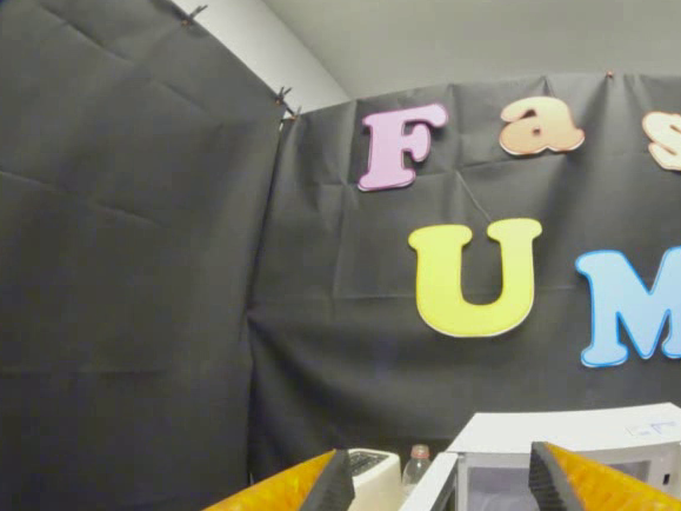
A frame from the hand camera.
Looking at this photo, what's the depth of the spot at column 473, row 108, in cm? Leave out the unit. 112.2
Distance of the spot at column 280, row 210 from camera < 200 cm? yes
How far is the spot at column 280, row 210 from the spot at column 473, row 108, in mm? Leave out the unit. 750
